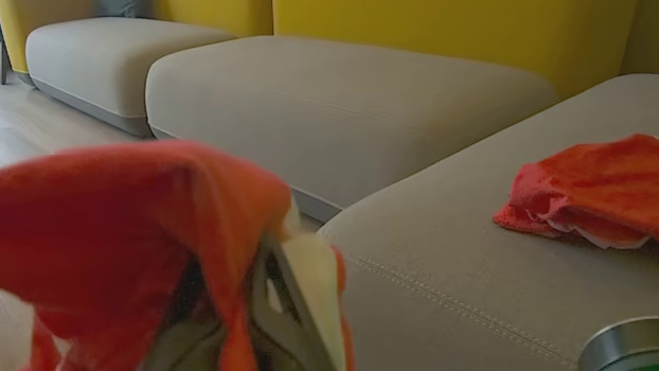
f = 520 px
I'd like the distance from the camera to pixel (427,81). Around 1.191 m
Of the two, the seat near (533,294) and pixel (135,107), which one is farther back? Pixel (135,107)
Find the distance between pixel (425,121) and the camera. Around 1.019 m
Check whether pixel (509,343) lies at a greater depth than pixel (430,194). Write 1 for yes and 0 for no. 0
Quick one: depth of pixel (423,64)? Around 1.324 m
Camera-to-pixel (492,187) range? Around 0.691 m
